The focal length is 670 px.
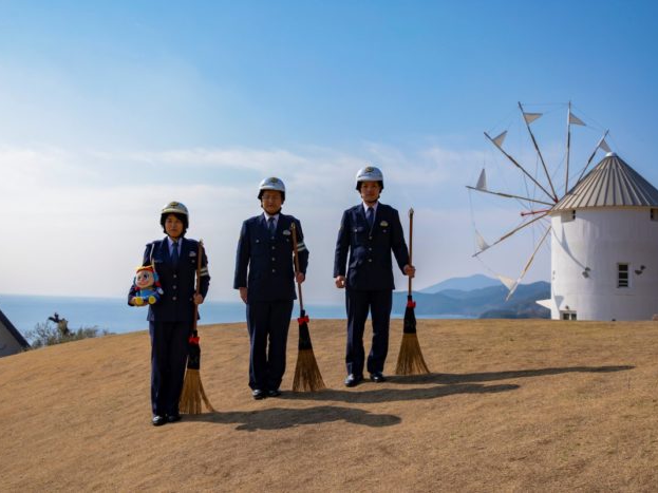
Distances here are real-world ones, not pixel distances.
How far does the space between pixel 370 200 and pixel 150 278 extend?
263 centimetres

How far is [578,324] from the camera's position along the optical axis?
498 inches

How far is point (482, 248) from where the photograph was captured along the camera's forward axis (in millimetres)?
35713

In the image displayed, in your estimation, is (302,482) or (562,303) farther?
(562,303)

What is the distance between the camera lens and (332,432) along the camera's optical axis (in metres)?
5.97

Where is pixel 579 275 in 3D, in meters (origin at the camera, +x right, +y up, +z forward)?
(9.41, -1.07, 25.32)

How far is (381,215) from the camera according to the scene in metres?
7.87

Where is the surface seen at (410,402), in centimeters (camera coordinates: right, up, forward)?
(80, -154, 664)

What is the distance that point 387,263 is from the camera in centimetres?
782

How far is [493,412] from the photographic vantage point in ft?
19.5

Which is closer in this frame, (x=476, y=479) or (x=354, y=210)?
(x=476, y=479)

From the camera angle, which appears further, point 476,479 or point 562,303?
point 562,303

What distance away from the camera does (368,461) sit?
203 inches

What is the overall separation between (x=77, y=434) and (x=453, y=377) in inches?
172

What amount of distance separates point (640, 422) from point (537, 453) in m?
0.99

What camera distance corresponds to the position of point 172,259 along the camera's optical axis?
24.1 ft

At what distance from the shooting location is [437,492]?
4.45m

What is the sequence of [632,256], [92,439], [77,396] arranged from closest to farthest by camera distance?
[92,439]
[77,396]
[632,256]

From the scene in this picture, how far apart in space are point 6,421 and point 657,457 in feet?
26.7

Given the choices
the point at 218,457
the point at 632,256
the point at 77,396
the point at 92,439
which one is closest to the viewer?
the point at 218,457

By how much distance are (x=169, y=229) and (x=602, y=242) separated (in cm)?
2098

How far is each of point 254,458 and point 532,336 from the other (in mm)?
6477

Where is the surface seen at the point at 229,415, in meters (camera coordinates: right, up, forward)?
(-1.05, -1.78, 7.10)
